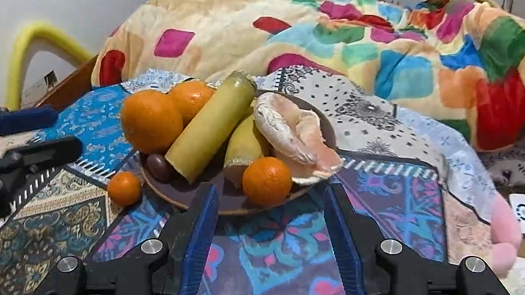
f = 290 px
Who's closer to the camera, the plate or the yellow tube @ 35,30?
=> plate
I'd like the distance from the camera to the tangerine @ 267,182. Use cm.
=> 20.1
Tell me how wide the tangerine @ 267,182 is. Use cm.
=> 3.6
